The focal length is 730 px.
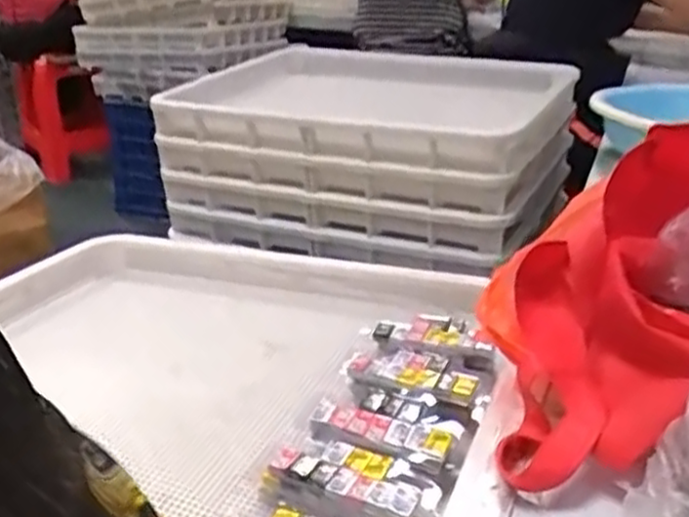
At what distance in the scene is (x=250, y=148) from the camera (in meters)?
1.087

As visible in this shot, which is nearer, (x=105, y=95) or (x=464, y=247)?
(x=464, y=247)

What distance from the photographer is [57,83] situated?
2601 millimetres

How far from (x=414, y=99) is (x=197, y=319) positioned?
1.652 feet

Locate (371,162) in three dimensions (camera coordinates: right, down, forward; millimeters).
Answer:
(37, -134, 1023)

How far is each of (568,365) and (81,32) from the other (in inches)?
77.67

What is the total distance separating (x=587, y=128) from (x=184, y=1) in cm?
118.1

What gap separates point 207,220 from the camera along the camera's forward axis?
121.3 centimetres

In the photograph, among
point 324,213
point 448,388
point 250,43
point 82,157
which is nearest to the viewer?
point 448,388

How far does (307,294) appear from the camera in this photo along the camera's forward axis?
2.844 feet

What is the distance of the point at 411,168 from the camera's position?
985mm

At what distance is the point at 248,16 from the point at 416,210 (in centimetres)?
114.0

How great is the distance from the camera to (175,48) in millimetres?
2005

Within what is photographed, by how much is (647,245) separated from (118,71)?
1.871 meters

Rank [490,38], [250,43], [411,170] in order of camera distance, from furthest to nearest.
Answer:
[250,43], [490,38], [411,170]

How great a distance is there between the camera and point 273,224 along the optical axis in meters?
1.149

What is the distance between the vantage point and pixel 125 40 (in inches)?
80.03

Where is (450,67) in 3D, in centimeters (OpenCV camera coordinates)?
(15.9, -28.6, 109.8)

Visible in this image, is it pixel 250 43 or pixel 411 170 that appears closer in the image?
pixel 411 170

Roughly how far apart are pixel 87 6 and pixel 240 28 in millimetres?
494

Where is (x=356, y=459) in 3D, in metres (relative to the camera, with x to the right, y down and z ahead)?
(0.009, 0.156, 0.566)

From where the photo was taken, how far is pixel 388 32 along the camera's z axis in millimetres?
2019

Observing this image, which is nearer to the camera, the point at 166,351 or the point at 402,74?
the point at 166,351
